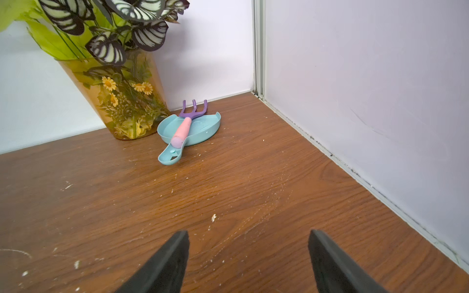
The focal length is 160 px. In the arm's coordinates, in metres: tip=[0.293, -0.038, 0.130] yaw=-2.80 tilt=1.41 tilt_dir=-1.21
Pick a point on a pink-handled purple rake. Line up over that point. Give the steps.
Pink-handled purple rake: at (186, 127)
Spot straight below the gripper: below the picture
Offset right in the picture ~ -0.138 m
Offset up in the picture ~ 0.280 m
Picture right, in the arm's axes = (cos(yaw), sin(yaw)) = (cos(-2.80), sin(-2.80)) = (-0.942, -0.335)
Picture up, in the arm's axes = (-sin(yaw), cos(yaw)) = (0.335, -0.942)
Move = offset right * picture right + offset up * picture up = -0.138 * (-0.942, -0.335) + 0.280 * (0.335, -0.942) = (0.224, -0.218) m
Target = tip + move = (0.293, -0.038) + (0.224, -0.218) = (0.517, -0.256) m
Length of the move = sqrt(0.224**2 + (-0.218)**2) = 0.313 m
Already lined up (within 0.02 m)? 0.313 >= 0.02, so no
